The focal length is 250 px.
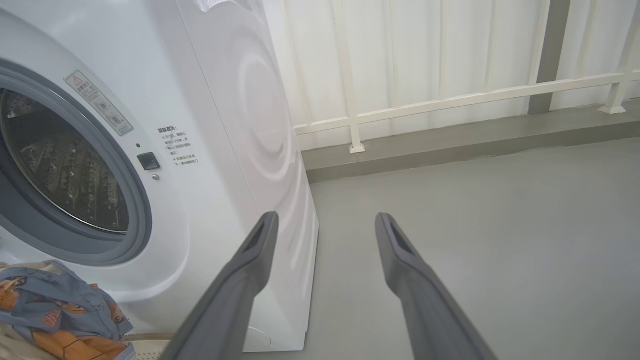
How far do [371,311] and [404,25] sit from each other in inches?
42.64

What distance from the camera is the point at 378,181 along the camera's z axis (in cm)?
109.5

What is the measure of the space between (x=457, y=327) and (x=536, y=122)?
1.452 m

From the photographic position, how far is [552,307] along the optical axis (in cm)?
49.3

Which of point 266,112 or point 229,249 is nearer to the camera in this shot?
point 229,249

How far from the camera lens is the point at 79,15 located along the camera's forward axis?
0.217 meters

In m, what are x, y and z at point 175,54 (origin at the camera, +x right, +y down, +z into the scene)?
(-0.144, -0.147, 0.242)

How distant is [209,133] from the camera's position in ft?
0.941

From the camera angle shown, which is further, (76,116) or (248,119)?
(248,119)

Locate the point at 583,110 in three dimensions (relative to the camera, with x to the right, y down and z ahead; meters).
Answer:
(1.233, -0.417, 1.077)

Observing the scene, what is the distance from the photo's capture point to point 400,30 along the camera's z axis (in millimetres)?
999

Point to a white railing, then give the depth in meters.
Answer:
[449, 100], 1.087 meters

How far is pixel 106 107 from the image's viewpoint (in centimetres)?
28.1

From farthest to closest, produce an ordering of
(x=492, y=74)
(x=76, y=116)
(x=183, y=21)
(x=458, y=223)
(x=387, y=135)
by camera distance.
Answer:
(x=387, y=135) > (x=492, y=74) > (x=458, y=223) > (x=76, y=116) > (x=183, y=21)

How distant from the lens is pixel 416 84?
1.098m

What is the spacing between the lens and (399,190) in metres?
0.994

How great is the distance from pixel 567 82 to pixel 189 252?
4.974 feet

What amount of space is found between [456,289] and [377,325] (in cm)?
21.0
